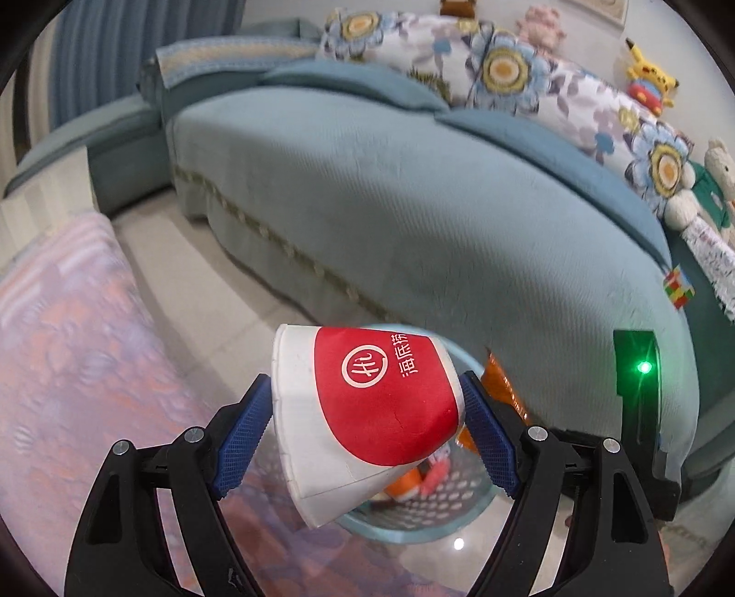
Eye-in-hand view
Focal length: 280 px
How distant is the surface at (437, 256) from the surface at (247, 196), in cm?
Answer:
~41cm
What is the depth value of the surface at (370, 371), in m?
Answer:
Estimated at 0.11m.
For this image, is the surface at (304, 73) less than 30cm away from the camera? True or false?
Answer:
false
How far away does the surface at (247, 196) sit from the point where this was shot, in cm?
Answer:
Roughly 52cm from the viewpoint.
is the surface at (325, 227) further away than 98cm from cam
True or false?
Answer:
false
